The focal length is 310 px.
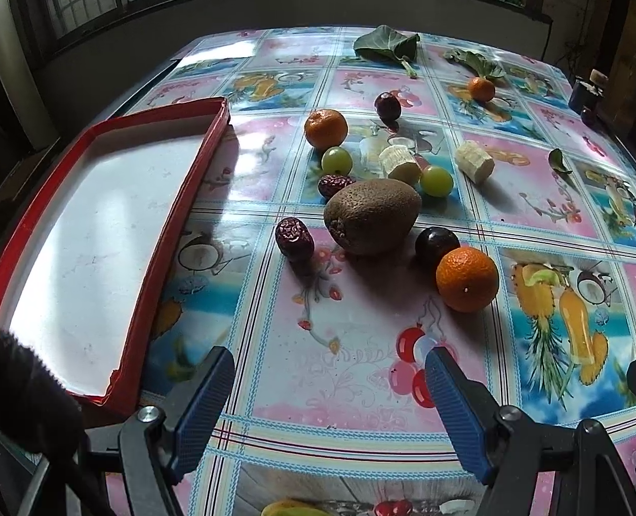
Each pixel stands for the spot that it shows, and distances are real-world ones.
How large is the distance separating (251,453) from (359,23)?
4.542ft

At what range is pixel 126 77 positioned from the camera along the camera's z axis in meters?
1.169

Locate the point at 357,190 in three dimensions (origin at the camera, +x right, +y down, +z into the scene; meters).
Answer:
(0.022, -0.038, 0.174)

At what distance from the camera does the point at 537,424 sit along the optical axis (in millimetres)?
61

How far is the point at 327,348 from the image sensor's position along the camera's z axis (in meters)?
0.161

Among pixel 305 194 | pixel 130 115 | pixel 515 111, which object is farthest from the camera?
pixel 515 111

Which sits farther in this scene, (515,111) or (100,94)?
(100,94)

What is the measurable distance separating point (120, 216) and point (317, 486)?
24.6 centimetres

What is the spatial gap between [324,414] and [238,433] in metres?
0.045

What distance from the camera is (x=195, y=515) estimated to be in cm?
10.4

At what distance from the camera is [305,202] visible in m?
0.226

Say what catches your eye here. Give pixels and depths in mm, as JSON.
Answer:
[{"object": "kiwi", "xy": [372, 217], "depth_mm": 164}, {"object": "red tray", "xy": [171, 229], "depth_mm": 185}]

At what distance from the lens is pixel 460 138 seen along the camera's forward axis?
27.1 cm

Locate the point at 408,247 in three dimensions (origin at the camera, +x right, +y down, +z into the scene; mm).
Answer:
(59, -7, 197)

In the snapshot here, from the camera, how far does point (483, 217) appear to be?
211 mm

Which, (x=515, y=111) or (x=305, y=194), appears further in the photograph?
(x=515, y=111)

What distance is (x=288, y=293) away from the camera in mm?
182

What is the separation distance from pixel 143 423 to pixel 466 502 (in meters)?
0.143
